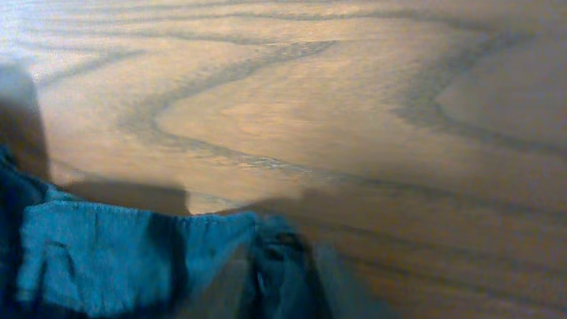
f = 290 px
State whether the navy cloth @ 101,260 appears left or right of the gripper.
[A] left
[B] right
A
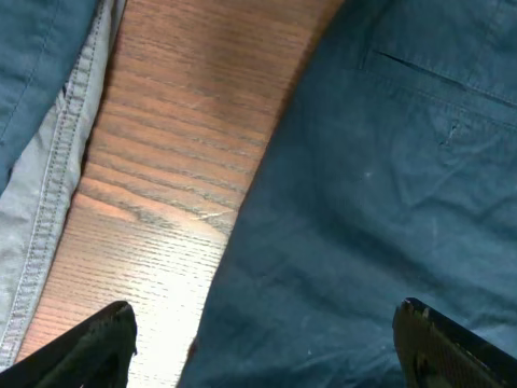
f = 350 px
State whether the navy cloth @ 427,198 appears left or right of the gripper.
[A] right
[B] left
A
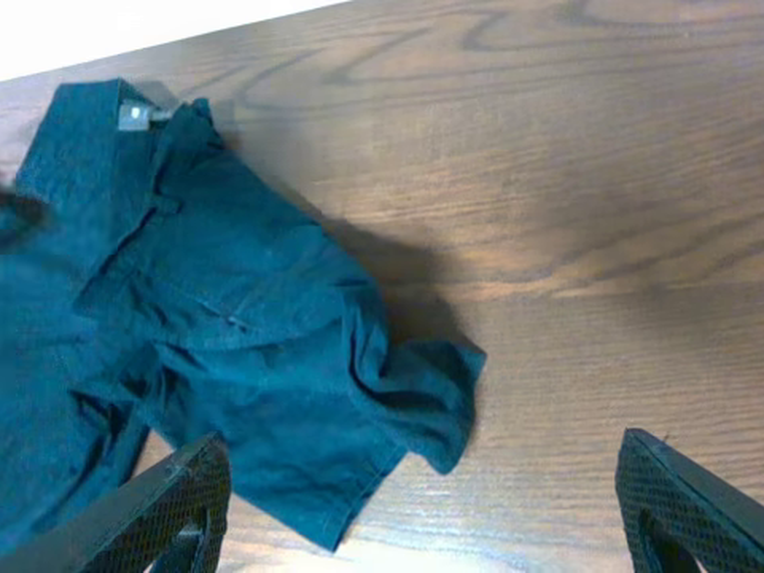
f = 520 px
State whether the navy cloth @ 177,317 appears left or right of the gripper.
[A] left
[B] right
A
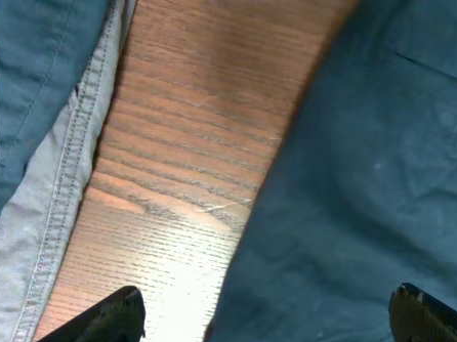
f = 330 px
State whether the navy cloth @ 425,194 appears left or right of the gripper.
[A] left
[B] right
B
